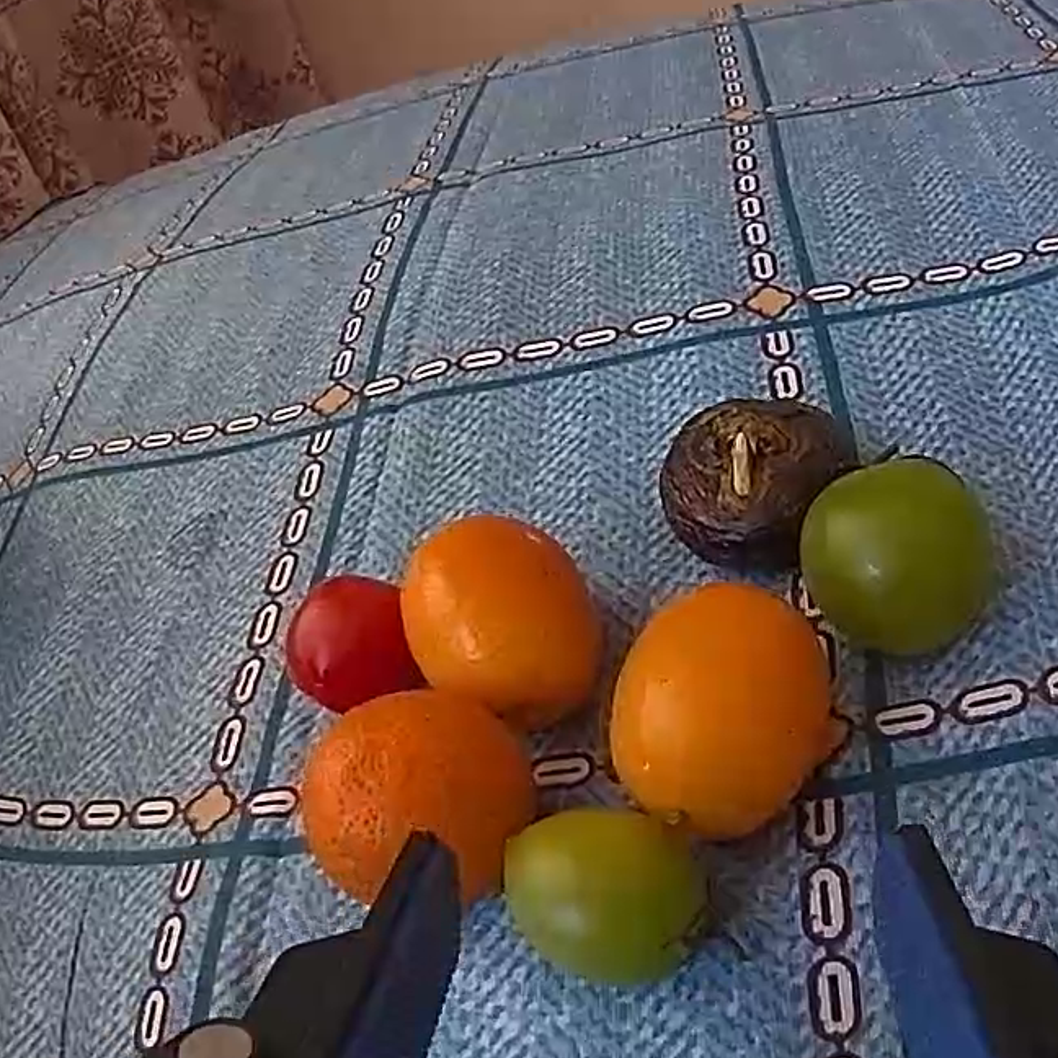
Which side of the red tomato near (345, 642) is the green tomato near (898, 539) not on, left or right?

left

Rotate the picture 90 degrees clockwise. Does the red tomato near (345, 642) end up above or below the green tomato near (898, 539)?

above

